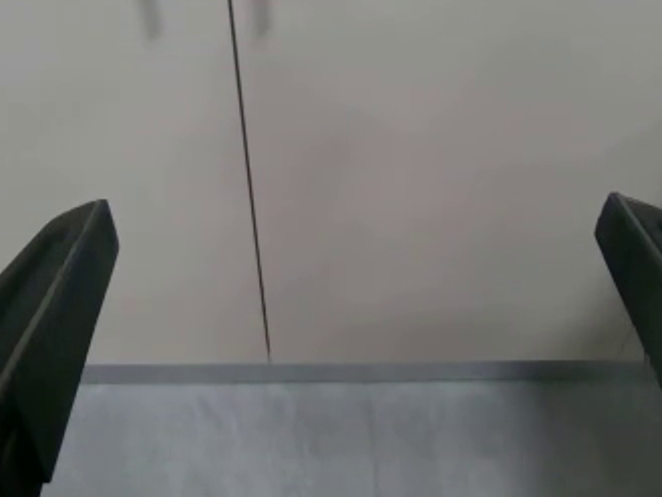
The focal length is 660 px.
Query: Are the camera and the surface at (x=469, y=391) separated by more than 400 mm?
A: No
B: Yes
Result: B
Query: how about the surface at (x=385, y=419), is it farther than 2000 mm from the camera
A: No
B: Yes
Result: A
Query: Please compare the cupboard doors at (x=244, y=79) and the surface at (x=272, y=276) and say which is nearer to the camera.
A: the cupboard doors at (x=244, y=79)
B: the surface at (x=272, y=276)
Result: A
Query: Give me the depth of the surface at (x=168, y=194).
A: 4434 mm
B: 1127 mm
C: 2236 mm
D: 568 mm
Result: D
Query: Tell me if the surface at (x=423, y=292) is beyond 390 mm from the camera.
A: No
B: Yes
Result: B
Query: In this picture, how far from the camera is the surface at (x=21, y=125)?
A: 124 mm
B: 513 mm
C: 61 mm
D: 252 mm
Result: B
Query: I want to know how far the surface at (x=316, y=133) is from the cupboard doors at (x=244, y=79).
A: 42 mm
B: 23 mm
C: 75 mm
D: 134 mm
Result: C
